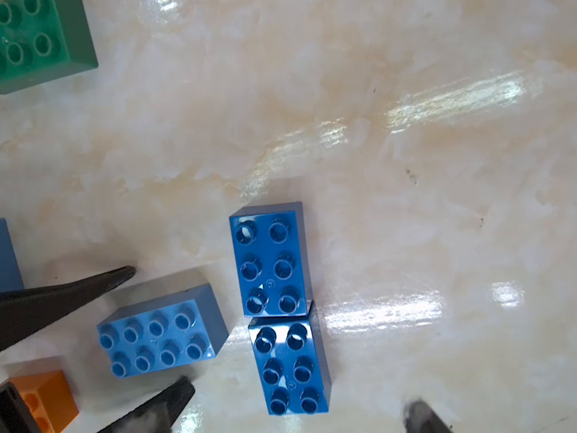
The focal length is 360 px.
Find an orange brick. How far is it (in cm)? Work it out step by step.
Location: (45, 394)
Opposite edges: (35, 374), (66, 425)
Apparent size = sqrt((66 - 35)^2 + (425 - 374)^2) = 60 px
Physical size ≈ 3.6 cm
Distance from the camera = focal length * physical size / apparent size = 360 * 3.6 / 60 = 21.6 cm
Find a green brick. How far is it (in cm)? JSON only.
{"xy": [21, 42], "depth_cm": 16.9}
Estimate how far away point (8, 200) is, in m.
0.21
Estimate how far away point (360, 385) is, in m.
0.19
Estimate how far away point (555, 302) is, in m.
0.16
